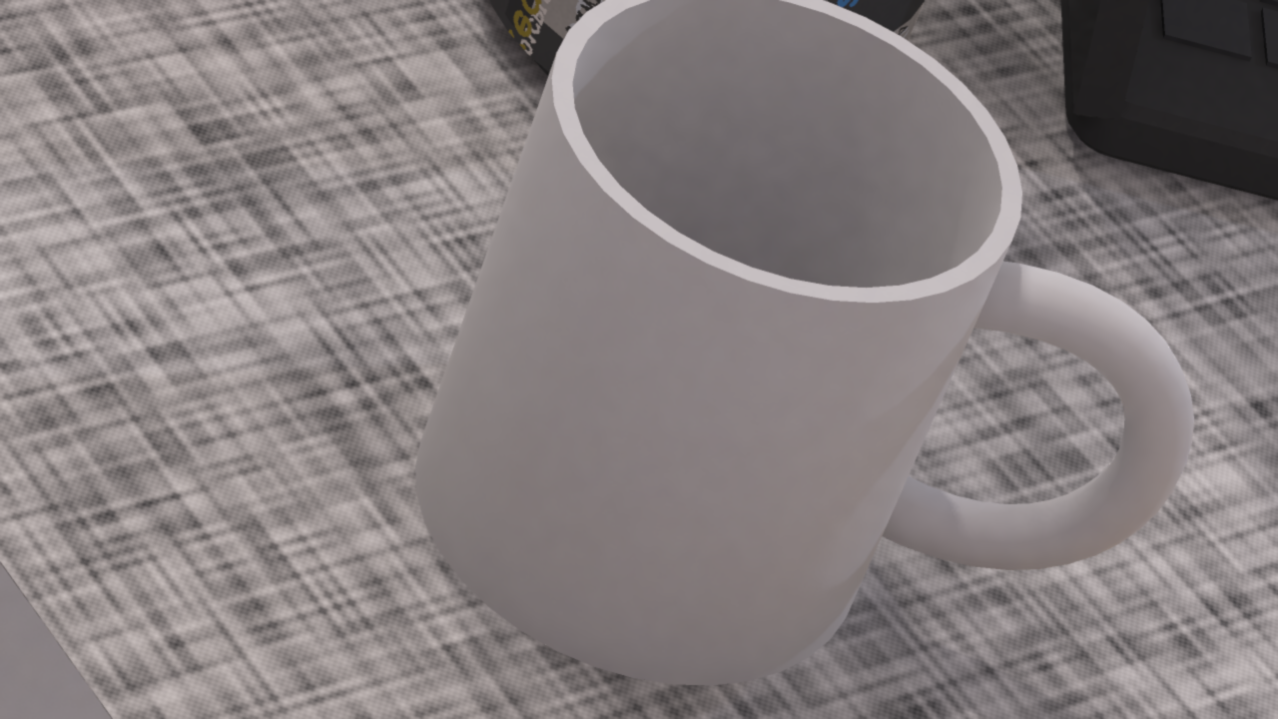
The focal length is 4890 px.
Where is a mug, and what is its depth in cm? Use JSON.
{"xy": [727, 394], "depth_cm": 67.4}
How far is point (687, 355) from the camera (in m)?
0.672
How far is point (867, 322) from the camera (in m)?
0.668
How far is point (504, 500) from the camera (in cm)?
70.2
